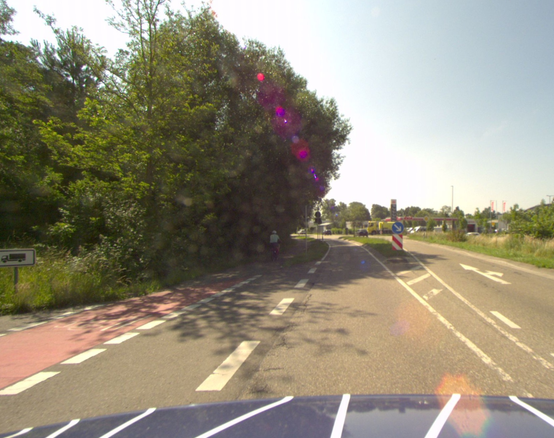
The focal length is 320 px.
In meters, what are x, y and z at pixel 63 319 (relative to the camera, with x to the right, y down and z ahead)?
(-4.23, 2.09, 7.77)

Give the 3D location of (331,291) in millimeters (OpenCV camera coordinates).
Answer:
(1574, 2003, 8808)

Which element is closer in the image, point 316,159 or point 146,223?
point 146,223

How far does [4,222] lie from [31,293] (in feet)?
31.6

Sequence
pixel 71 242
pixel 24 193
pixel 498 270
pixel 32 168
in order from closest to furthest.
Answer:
1. pixel 498 270
2. pixel 71 242
3. pixel 24 193
4. pixel 32 168

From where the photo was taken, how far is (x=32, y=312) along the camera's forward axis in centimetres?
811

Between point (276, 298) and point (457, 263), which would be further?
point (457, 263)

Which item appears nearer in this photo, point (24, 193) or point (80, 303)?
point (80, 303)

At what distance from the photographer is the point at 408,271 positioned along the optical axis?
11.9 metres

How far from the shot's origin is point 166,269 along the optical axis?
13360 millimetres

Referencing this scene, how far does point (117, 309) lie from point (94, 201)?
7.43 metres

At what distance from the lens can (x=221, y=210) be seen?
20738 millimetres

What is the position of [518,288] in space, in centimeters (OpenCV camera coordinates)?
(653, 187, 753)

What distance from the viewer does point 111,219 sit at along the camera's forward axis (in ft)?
43.8

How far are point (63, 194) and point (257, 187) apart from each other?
28.5ft

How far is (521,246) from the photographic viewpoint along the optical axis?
1785 centimetres

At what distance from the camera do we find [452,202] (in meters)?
59.8

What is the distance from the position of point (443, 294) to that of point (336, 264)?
26.5 ft

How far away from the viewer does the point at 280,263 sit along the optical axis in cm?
1834

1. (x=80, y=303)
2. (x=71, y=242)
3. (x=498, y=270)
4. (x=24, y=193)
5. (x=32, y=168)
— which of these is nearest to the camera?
(x=80, y=303)

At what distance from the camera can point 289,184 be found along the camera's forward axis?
23.8 metres

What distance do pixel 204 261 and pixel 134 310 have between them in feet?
28.9

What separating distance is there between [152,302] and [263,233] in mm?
14502
